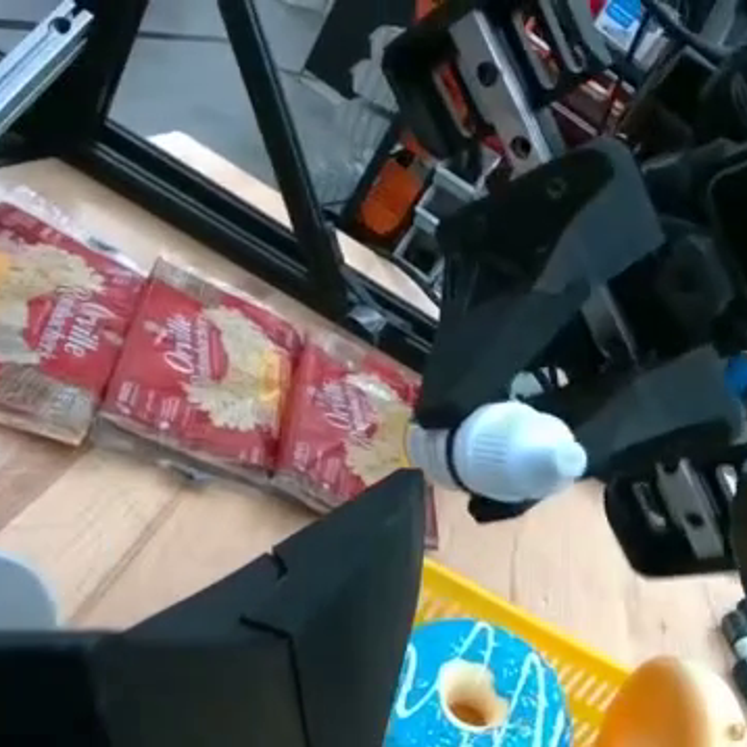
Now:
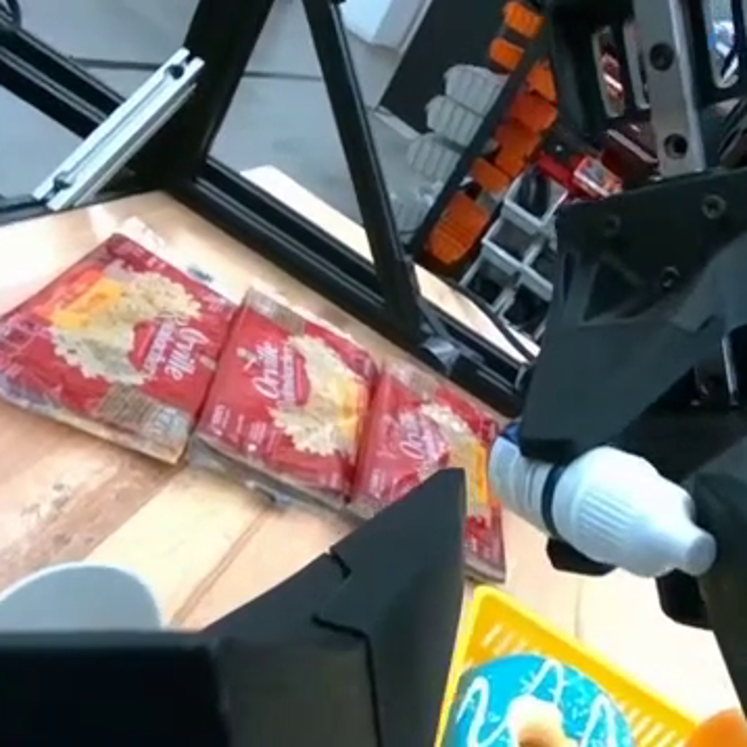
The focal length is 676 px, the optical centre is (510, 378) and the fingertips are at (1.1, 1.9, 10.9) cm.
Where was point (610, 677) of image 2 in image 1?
[541, 634]
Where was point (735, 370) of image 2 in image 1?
[627, 326]
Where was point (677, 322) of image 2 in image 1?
[541, 289]
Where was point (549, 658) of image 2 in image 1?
[479, 620]
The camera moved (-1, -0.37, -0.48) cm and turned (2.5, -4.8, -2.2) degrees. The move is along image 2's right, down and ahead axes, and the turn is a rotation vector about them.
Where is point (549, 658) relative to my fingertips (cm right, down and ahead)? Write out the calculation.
Match in image 1: (479, 620)
Lens distortion: small
Corrected for the turn = (479, 620) rotated by (-2.5, 4.8, 2.2) degrees = (526, 653)
Disparity in x = 526 - 549 = -23 px
Pixels from centre = 526 - 510 = 16 px
Depth = (focal length * move right - pixels from centre * move ahead) / disparity = (676 * (-1) - 16 * (-0.48)) / (-23) = (-676 - (-7.68)) / (-23) = -668.32 / (-23) = 29.1 cm
Right of the camera = (x - centre x) * depth / focal length = (549 - 510) * 29.1 / 676 = 1.7 cm
Down from the camera = (y - centre y) * depth / focal length = (658 - 378) * 29.1 / 676 = 12.1 cm
From the fingertips = (right, down, depth) - fingertips = (1.7, 12.1, 29.1) - (1.1, 1.9, 10.9) = (0.6, 10.2, 18.2) cm
Between the fingers? no
